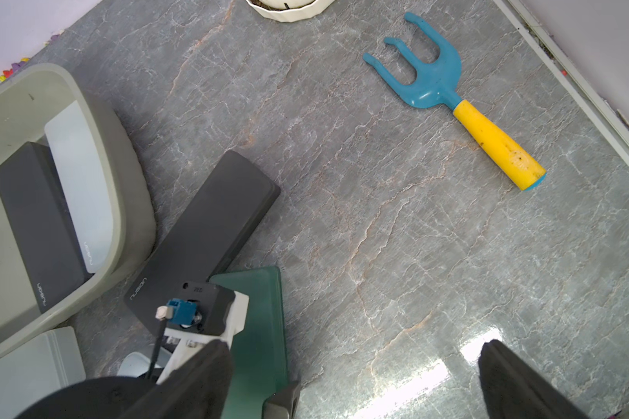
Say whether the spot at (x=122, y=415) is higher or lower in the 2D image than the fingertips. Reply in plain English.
In the 2D image, the spot at (x=122, y=415) appears lower than the fingertips.
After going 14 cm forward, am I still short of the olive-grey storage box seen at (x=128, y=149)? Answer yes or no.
yes
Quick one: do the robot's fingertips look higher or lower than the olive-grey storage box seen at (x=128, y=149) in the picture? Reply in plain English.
In the picture, the robot's fingertips appear lower than the olive-grey storage box seen at (x=128, y=149).
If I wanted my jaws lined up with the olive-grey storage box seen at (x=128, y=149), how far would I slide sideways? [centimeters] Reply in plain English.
About 26.6 cm left, I think.
